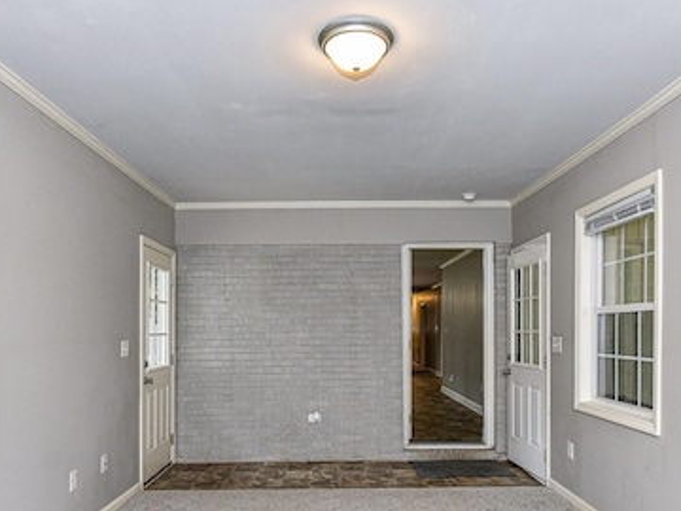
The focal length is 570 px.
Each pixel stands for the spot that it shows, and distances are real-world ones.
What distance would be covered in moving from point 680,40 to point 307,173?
8.75 ft

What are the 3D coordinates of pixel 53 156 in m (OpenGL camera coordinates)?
(-1.63, 0.55, -3.34)

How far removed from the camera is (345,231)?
565cm

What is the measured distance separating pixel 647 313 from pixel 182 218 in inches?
163

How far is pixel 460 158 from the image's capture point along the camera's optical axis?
423 centimetres

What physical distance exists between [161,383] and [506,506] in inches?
122

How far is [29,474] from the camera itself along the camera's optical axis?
284 centimetres

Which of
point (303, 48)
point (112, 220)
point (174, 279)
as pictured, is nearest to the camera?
point (303, 48)

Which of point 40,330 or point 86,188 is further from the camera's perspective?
point 86,188

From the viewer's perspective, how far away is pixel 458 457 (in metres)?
5.32

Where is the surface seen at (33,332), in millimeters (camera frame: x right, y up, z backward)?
(-1635, -417, -2987)

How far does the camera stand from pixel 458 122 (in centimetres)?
353

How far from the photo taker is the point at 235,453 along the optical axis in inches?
209

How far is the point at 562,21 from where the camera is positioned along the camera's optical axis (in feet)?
8.03

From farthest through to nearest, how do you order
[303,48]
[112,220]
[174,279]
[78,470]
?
[174,279] → [112,220] → [78,470] → [303,48]

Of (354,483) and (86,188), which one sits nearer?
(86,188)

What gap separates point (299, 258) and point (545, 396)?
2.60m

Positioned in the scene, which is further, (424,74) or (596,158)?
(596,158)

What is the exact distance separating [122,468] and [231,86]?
2.85 metres

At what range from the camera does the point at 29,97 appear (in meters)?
3.07

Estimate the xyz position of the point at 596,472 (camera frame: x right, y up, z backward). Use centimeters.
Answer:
(174, -147, -368)

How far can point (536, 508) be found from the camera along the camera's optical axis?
391cm

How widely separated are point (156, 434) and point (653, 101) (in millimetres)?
4410
